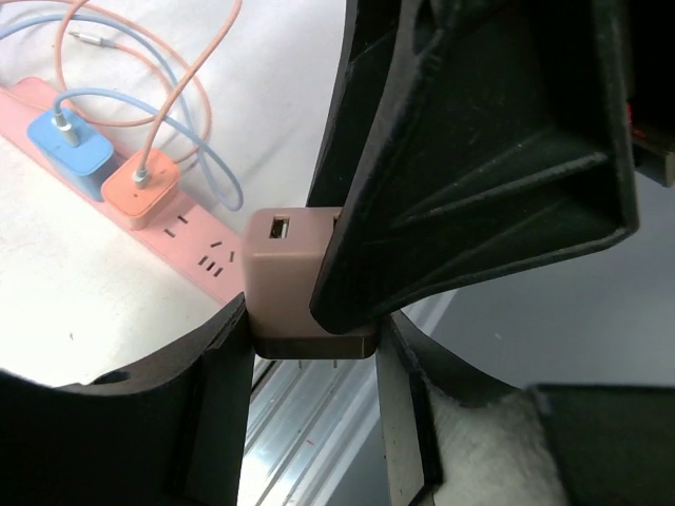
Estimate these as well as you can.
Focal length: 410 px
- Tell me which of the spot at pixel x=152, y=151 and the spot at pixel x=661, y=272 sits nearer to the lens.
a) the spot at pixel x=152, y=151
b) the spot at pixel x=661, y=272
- a
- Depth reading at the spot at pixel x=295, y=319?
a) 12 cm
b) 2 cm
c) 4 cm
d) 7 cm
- a
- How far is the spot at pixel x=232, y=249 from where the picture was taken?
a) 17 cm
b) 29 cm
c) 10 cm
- b
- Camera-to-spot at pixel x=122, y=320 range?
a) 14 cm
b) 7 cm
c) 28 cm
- c
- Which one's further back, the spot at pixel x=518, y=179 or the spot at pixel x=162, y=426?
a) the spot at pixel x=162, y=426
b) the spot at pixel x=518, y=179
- b
